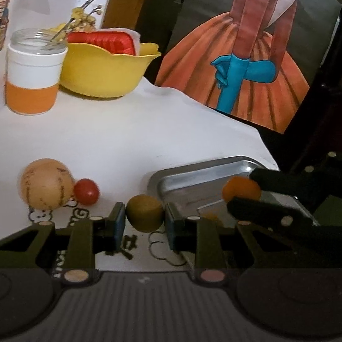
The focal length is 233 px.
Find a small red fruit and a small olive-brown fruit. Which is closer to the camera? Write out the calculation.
Small red fruit: pixel (86, 192), depth ≈ 19.9 cm
Small olive-brown fruit: pixel (144, 213), depth ≈ 15.1 cm
Depths: 15.1 < 19.9
Closer: small olive-brown fruit
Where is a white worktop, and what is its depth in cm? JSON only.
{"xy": [111, 142], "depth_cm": 30.5}
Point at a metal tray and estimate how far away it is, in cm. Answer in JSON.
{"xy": [205, 182], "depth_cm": 28.7}
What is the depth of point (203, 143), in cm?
38.0
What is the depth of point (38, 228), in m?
0.09
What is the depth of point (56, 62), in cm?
26.7
